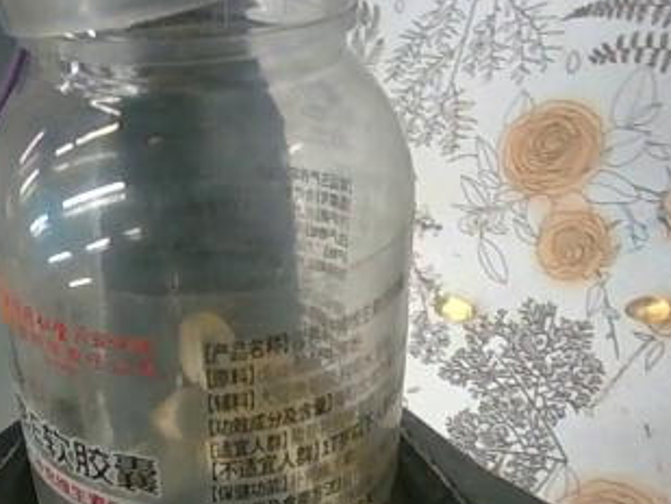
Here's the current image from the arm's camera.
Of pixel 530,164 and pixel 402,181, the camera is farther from pixel 530,164.
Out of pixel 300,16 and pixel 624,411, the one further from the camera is pixel 624,411.
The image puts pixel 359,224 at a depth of 9 centimetres.
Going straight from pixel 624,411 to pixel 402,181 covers 24 centimetres.
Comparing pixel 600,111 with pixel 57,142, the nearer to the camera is pixel 57,142.
